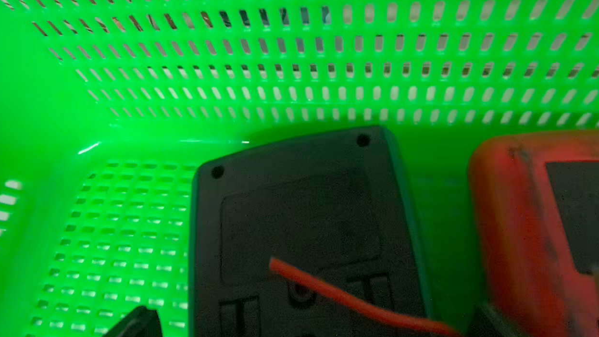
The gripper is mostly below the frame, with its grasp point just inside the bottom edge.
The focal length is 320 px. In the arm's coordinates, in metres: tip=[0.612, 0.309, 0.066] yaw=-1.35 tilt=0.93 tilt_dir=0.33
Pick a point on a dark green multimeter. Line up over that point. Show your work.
Dark green multimeter: pixel (308, 241)
Going straight down, the gripper lands at: (314, 321)
Error right in the picture ≈ -0.003 m
Error up in the picture ≈ 0.022 m
Picture right, in the arm's axes = (cos(yaw), sin(yaw)) = (cos(-1.35), sin(-1.35)) = (0.219, -0.976)
Picture up, in the arm's axes = (-sin(yaw), cos(yaw)) = (0.976, 0.219)
Move = error right × picture right + error up × picture up = -0.003 × (0.219, -0.976) + 0.022 × (0.976, 0.219) = (0.021, 0.008) m
Target = tip + move = (0.612, 0.309) + (0.021, 0.008) = (0.633, 0.317) m
Distance to move = √(0.021² + 0.008²) = 0.022 m
Already lined up (within 0.02 m)? 0.022 ≥ 0.02, so no
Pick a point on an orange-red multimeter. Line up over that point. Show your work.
Orange-red multimeter: pixel (512, 226)
Going straight down, the gripper lands at: (314, 321)
Error right in the picture ≈ 0.062 m
Error up in the picture ≈ 0.026 m
Picture right, in the arm's axes = (cos(yaw), sin(yaw)) = (cos(-1.35), sin(-1.35)) = (0.219, -0.976)
Picture up, in the arm's axes = (-sin(yaw), cos(yaw)) = (0.976, 0.219)
Move = error right × picture right + error up × picture up = 0.062 × (0.219, -0.976) + 0.026 × (0.976, 0.219) = (0.039, -0.055) m
Target = tip + move = (0.612, 0.309) + (0.039, -0.055) = (0.651, 0.254) m
Distance to move = √(0.039² + (-0.055)²) = 0.067 m
Already lined up (within 0.02 m)? 0.067 ≥ 0.02, so no
